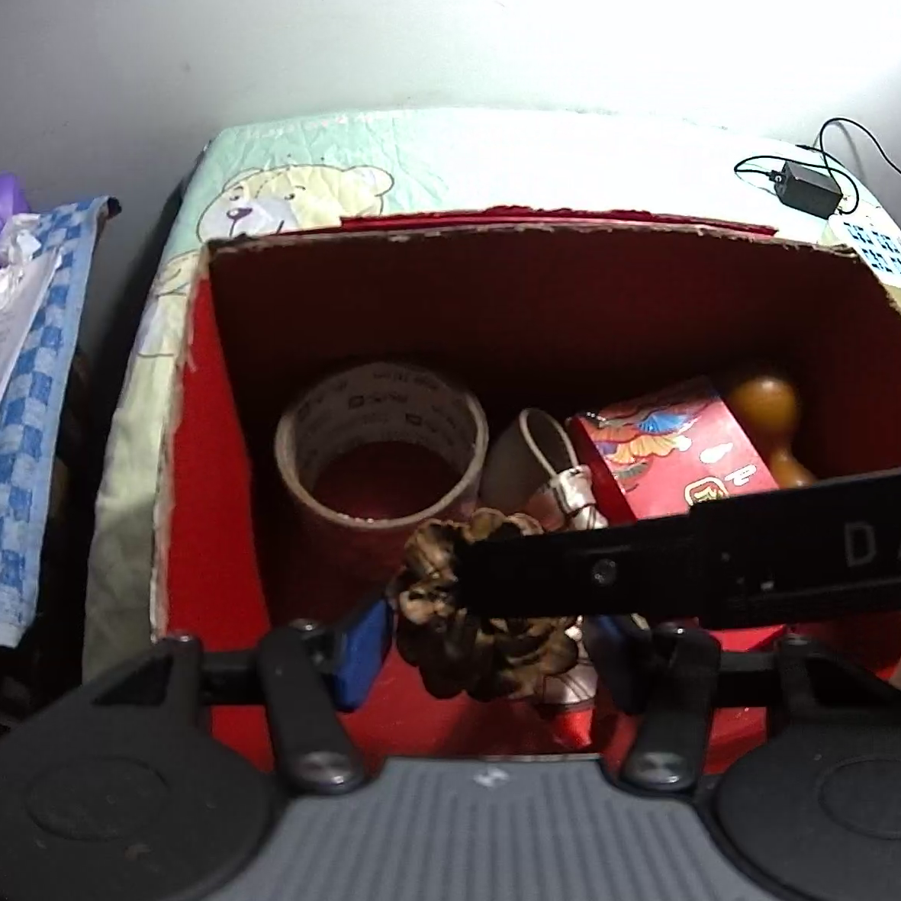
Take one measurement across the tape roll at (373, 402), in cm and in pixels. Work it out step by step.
True span ~ 8.6 cm
Opposite edges: (301, 518), (468, 391)
Span in pixels = sqrt((468 - 301)**2 + (518 - 391)**2) = 210 px
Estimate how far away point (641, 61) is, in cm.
49.0
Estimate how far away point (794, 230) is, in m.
0.477
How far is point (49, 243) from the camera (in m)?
0.368
